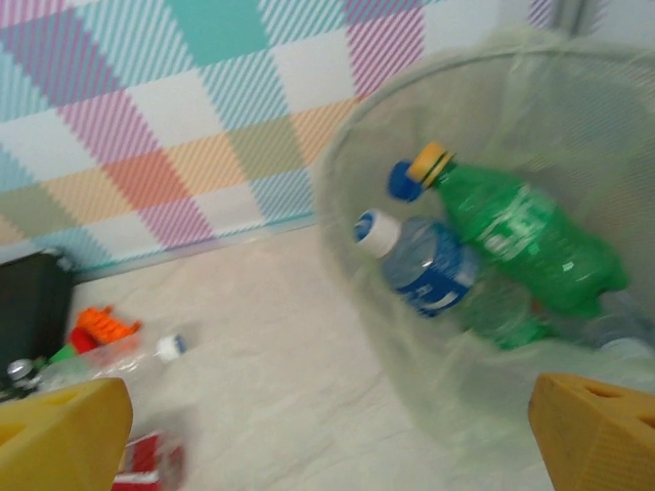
Judging by the camera view, is the green bottle near (504,217) farther away than 0.12m from the gripper's fingertips, straight-line? Return JSON.
=> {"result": true}
The white cap near (376,227) stays where it is. Does the green bottle near (504,217) need to be moved left or right to reach it? Return JSON.
=> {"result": "left"}
Would a straight-line move of 0.4m from the gripper's fingertips be enough to reach the blue Pocari Sweat label near (444,283)? Return JSON.
=> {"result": true}
